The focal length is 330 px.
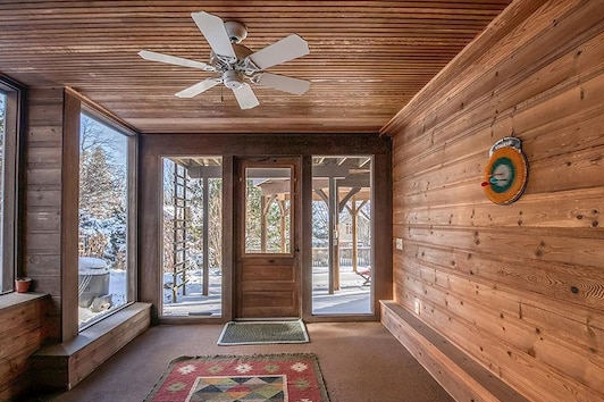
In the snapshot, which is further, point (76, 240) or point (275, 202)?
point (275, 202)

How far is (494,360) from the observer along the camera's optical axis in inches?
88.7

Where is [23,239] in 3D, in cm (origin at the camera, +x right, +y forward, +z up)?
(-243, 278, -33)

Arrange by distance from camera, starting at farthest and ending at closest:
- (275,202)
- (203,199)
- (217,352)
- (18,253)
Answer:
(203,199)
(275,202)
(217,352)
(18,253)

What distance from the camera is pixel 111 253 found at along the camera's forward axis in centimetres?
378

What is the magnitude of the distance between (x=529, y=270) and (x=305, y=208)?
9.45 feet

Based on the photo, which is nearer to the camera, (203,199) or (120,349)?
(120,349)

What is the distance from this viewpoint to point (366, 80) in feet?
9.55

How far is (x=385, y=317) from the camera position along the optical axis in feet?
13.8

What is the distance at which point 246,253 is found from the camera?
4487 mm

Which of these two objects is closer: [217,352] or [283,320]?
[217,352]

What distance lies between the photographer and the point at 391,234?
176 inches

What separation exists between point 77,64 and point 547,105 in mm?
3161

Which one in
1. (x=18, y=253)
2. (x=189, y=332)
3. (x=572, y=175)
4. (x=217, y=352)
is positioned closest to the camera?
(x=572, y=175)

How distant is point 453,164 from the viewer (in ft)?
9.42

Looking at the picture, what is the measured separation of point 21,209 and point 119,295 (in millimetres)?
1589

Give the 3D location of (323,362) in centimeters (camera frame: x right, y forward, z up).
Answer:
(20, 311, -155)

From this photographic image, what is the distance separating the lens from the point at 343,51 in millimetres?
2409

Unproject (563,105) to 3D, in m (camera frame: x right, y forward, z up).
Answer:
(1.33, 1.76, 0.48)

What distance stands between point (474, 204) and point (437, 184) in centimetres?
65

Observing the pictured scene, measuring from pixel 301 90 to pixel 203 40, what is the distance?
0.73m

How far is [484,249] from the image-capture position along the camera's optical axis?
2.39 m

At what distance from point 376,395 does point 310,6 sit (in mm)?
2739
